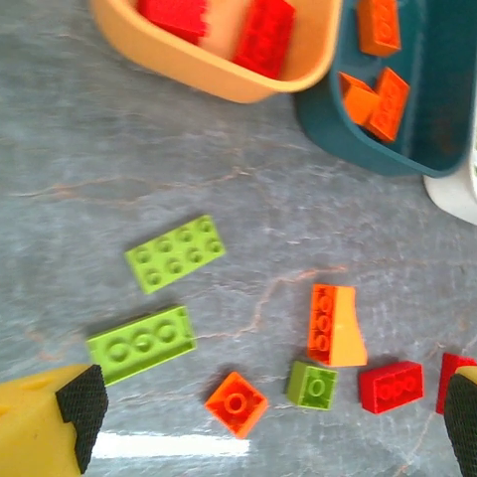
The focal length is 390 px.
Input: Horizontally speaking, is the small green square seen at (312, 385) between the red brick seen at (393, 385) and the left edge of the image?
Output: Yes
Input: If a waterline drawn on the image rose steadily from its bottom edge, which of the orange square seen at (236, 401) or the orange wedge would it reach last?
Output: The orange wedge
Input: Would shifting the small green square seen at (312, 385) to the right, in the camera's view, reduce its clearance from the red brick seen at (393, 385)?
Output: Yes
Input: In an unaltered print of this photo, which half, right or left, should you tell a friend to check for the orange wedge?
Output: Right
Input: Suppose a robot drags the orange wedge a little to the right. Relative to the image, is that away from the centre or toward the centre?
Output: Away from the centre
